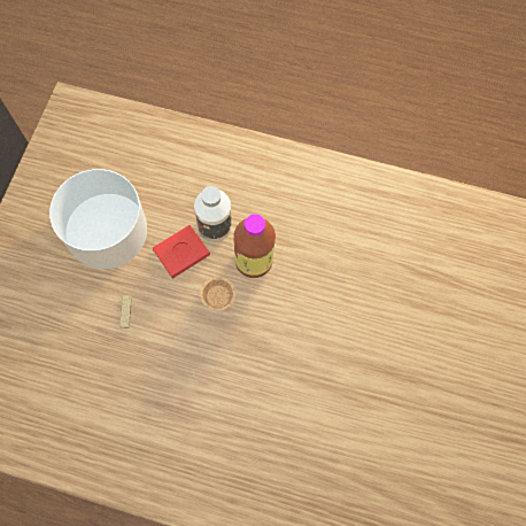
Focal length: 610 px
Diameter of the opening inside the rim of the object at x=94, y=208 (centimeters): 14cm
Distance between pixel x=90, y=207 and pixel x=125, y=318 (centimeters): 22cm
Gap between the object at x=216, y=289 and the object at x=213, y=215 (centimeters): 7cm
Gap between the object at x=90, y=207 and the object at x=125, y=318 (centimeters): 5cm
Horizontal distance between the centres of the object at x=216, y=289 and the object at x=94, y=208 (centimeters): 23cm
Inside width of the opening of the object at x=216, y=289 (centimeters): 5cm
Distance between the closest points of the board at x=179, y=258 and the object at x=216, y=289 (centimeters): 4cm
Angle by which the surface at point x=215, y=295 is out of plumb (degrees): 89°
